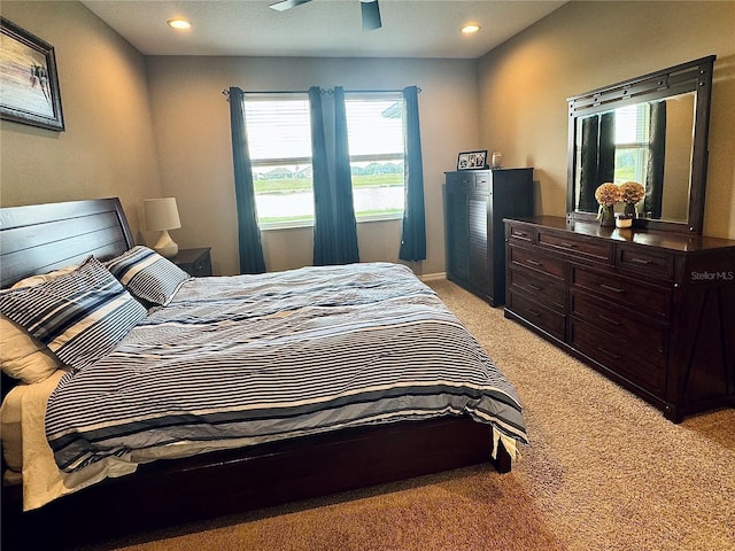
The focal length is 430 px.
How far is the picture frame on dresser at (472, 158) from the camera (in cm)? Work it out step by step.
Edges: (457, 160), (487, 159)
Physical size ~ 33.8 cm
Size in the image = sqrt((487 - 457)**2 + (160 - 159)**2) = 30 px
Depth = focal length * physical size / size in the image = 430 * 33.8 / 30 = 484.5 cm
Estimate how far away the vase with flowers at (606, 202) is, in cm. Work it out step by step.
Edges: (607, 182), (611, 226)
Physical size ~ 31.1 cm
Size in the image = sqrt((611 - 607)**2 + (226 - 182)**2) = 44 px
Depth = focal length * physical size / size in the image = 430 * 31.1 / 44 = 303.9 cm
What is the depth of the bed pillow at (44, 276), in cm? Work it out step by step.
Edges: (11, 288), (79, 265)
Physical size ~ 33.1 cm
Size in the image = sqrt((79 - 11)**2 + (288 - 265)**2) = 72 px
Depth = focal length * physical size / size in the image = 430 * 33.1 / 72 = 197.7 cm
